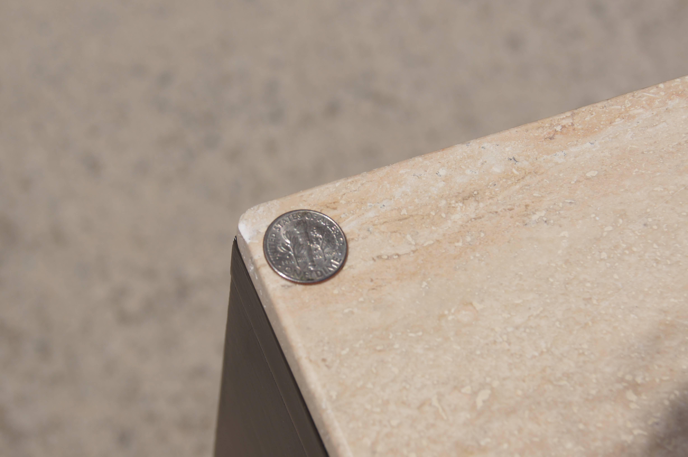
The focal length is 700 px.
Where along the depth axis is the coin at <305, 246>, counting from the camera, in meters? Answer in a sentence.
The camera is separated from the coin at <305, 246> by 0.15m.
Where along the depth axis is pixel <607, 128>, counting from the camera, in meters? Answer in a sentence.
The camera is separated from pixel <607, 128> by 0.17m.
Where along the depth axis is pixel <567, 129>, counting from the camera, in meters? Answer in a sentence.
The camera is separated from pixel <567, 129> by 0.17m.
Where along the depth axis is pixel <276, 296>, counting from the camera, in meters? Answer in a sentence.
The camera is separated from pixel <276, 296> by 0.14m.
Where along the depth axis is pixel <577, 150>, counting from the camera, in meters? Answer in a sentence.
The camera is separated from pixel <577, 150> by 0.16m.
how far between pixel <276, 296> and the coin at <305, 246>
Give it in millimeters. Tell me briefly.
Straight-line distance, pixel <276, 296> to the coin at <305, 246>: 12mm.
